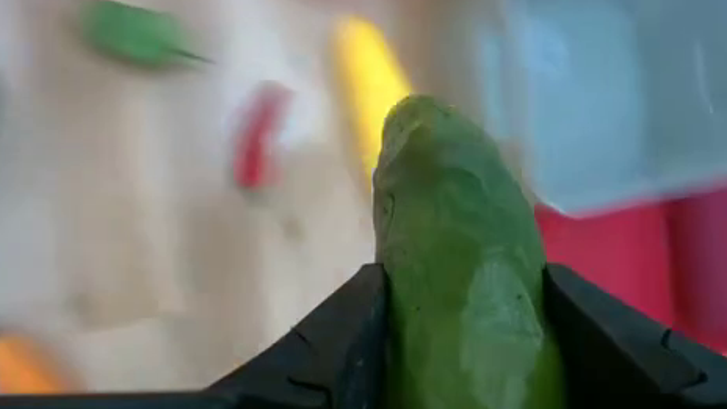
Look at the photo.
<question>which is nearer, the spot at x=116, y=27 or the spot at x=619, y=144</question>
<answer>The spot at x=116, y=27.</answer>
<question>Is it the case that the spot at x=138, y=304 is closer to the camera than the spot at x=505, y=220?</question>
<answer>No.</answer>
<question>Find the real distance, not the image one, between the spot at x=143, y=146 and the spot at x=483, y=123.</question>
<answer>16.3cm.</answer>
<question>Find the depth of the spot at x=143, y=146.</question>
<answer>24.4cm.</answer>
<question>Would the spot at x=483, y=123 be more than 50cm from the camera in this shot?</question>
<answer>No.</answer>
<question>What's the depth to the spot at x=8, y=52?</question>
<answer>22.6cm.</answer>
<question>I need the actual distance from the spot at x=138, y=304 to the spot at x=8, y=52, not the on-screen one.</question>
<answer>11.9cm.</answer>
